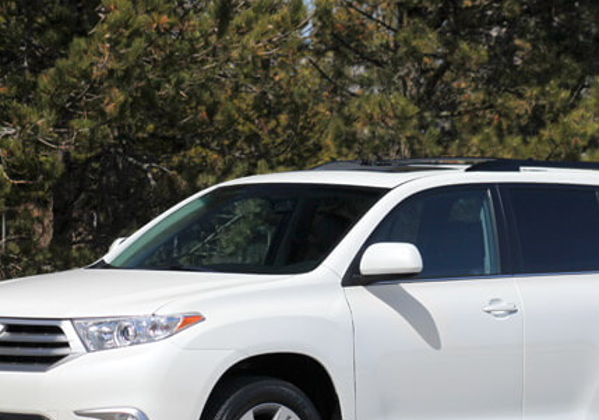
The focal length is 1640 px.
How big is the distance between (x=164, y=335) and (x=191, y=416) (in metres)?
0.40

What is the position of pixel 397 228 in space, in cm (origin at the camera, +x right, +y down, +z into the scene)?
(52, 10, 869)

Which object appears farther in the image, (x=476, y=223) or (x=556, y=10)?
(x=556, y=10)

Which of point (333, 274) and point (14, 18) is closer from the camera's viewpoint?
point (333, 274)

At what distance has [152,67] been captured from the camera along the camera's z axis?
17824 mm

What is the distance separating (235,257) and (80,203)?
41.4 feet

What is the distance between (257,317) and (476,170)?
6.39 feet

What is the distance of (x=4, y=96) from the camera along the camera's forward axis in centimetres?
1785

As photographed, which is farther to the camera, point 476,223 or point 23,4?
point 23,4

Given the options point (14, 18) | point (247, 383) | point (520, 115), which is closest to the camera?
point (247, 383)

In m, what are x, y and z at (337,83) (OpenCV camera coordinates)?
(0.54, -1.80, 23.38)

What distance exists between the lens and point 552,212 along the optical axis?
9.37 metres

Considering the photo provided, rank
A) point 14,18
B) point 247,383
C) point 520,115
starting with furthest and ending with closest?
point 520,115, point 14,18, point 247,383

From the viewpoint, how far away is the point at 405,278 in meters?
8.49

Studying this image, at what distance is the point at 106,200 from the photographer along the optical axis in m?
20.9

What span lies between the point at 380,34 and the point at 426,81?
1160 mm

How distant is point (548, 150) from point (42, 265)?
7641 mm

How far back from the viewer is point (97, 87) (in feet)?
56.6

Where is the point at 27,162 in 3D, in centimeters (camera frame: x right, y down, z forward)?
(-281, -49, 1705)

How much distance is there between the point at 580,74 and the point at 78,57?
360 inches

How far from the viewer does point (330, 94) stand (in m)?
23.4

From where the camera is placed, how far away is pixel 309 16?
1940 centimetres

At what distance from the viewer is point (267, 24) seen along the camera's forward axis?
18.0m
